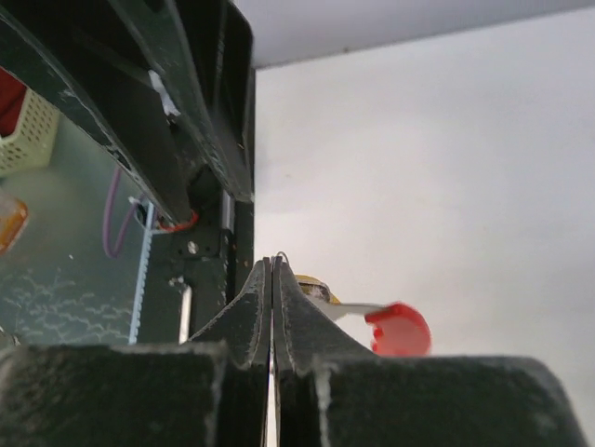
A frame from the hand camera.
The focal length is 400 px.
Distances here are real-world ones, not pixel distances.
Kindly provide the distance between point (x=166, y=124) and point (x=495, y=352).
40.8 centimeters
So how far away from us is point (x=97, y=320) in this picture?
52.0 centimeters
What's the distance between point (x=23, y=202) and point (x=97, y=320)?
25.6 centimeters
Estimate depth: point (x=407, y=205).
52.7 centimeters
